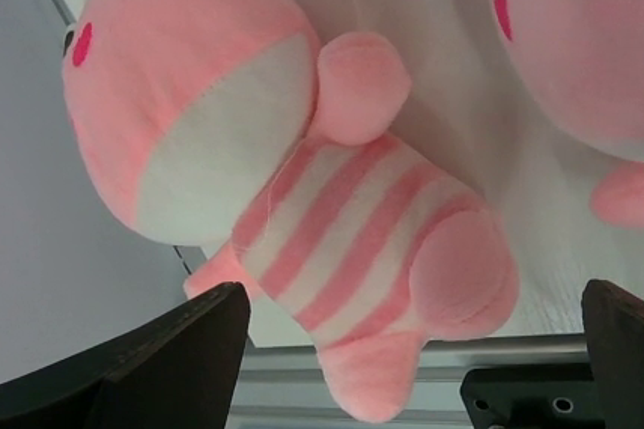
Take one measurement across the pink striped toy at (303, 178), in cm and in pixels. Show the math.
Actual span ≈ 16.3 cm
Edges: (82, 14), (500, 324)
Span in the image = √((500 − 82)² + (324 − 14)²) = 520 px
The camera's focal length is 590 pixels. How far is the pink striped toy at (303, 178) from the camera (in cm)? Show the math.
Distance = focal length × actual span ÷ span in the image = 590 × 16.3 ÷ 520 = 18.5 cm
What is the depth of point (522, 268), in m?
0.25
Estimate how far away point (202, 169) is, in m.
0.18
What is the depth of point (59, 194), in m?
0.33
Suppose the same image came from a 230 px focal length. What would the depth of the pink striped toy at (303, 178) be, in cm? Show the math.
Distance = focal length × actual span ÷ span in the image = 230 × 16.3 ÷ 520 = 7.2 cm
